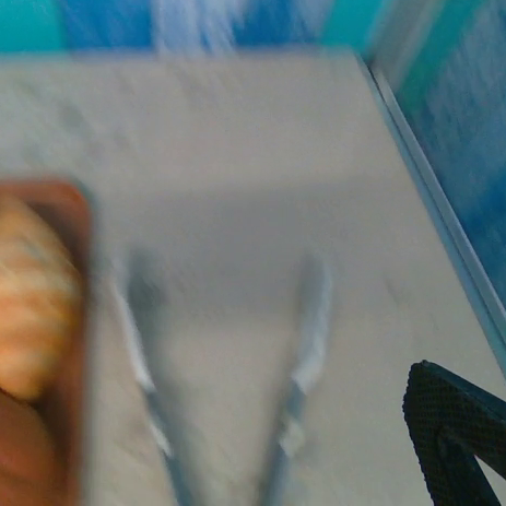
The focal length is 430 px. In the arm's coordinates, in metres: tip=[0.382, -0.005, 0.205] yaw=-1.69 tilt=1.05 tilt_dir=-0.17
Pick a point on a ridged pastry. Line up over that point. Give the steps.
Ridged pastry: pixel (26, 275)
Where the gripper would land: (174, 464)
Error right in the image ≈ -0.095 m
Error up in the image ≈ 0.099 m
Image right, in the arm's axes = (cos(yaw), sin(yaw)) = (cos(-1.69), sin(-1.69)) = (-0.119, -0.993)
Image up, in the arm's axes = (-sin(yaw), cos(yaw)) = (0.993, -0.119)
Move = error right × image right + error up × image up = -0.095 × (-0.119, -0.993) + 0.099 × (0.993, -0.119) = (0.110, 0.083) m
New position = tip + move = (0.382, -0.005) + (0.110, 0.083) = (0.492, 0.078) m
Length of the move = √(0.110² + 0.083²) = 0.138 m
Lined up to begin with (within 0.02 m)? 0.138 ≥ 0.02, so no
